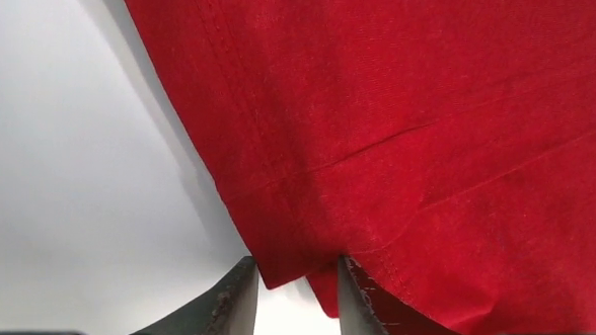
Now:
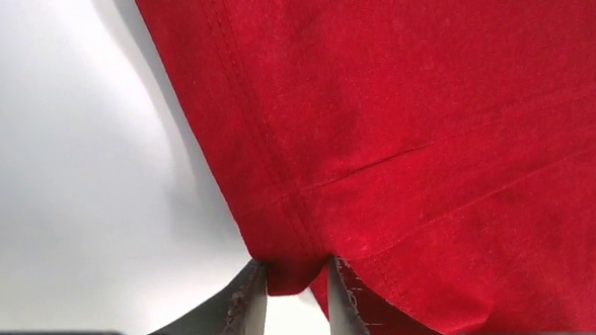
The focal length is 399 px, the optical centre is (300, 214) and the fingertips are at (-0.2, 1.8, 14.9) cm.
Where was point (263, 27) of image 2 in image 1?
out of view
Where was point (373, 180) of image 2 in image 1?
[373, 162]
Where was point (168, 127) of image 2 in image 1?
[149, 104]
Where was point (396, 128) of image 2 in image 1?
[399, 103]
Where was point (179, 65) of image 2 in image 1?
[155, 29]
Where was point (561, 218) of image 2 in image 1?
[572, 202]
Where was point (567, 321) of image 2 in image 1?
[575, 312]
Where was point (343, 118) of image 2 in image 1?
[341, 93]
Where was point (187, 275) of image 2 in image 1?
[179, 280]
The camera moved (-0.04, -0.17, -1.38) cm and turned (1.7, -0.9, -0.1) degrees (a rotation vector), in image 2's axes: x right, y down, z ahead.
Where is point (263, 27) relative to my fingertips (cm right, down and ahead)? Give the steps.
In image 1: out of view, so can't triangulate
Depth ≈ 13.2 cm
Right of the camera = (x - centre x) · depth / focal length = (263 - 300) · 13.2 / 399 = -1.2 cm
Down from the camera = (y - centre y) · depth / focal length = (27 - 214) · 13.2 / 399 = -6.2 cm
From the fingertips = (right, down, depth) - fingertips = (-1.2, -6.2, 13.2) - (-0.2, 1.8, 14.9) = (-1.0, -8.0, -1.7) cm
Between the fingers? no
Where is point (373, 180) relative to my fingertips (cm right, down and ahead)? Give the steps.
In image 1: (373, 162)
Lens distortion: small
Without the rotation = (373, 162) rotated by (-1.7, 0.9, 0.1) degrees = (379, 174)
Parallax in x = 379 - 373 = 6 px, too small to triangulate
Depth ≈ 16.3 cm
Right of the camera = (x - centre x) · depth / focal length = (373 - 300) · 16.3 / 399 = 3.0 cm
Down from the camera = (y - centre y) · depth / focal length = (180 - 214) · 16.3 / 399 = -1.4 cm
From the fingertips = (right, down, depth) - fingertips = (3.0, -1.4, 16.3) - (-0.2, 1.8, 14.9) = (3.2, -3.2, 1.4) cm
Between the fingers? no
